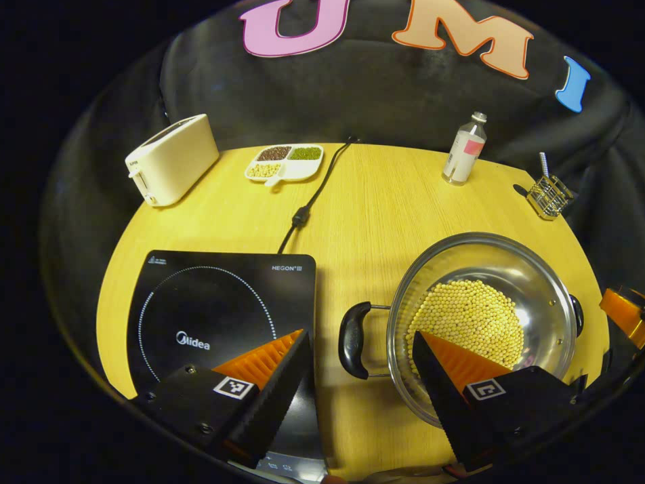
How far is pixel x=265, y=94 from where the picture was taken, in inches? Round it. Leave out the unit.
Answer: 16
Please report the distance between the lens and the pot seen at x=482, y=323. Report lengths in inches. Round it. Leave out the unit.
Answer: 7
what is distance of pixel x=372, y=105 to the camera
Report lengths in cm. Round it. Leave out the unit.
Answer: 39
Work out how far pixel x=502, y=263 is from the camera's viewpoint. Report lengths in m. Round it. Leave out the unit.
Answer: 0.20
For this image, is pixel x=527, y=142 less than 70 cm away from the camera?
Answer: Yes
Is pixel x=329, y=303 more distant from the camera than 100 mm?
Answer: Yes
